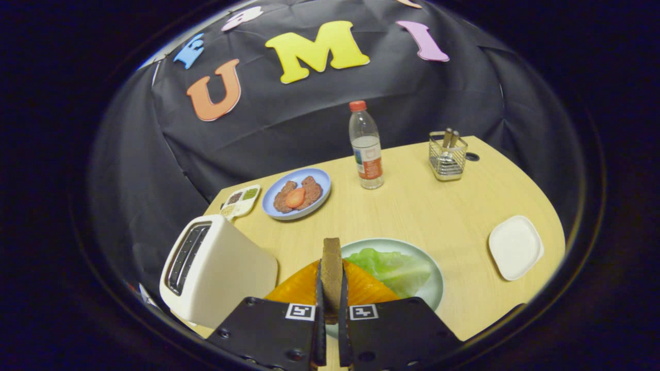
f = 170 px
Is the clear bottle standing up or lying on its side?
The clear bottle is standing upright.
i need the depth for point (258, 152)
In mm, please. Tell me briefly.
It's 673 mm away.
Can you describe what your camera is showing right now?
My gripper is over a light wooden table set with a toaster, plates of food, a bottle and a wire basket, with colourful letters on a black cloth behind it.
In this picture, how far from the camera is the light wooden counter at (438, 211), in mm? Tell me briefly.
Depth: 290 mm.
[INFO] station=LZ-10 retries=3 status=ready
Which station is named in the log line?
LZ-10
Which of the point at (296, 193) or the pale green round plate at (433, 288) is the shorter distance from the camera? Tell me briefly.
the pale green round plate
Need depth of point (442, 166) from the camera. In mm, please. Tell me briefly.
Close to 350 mm.
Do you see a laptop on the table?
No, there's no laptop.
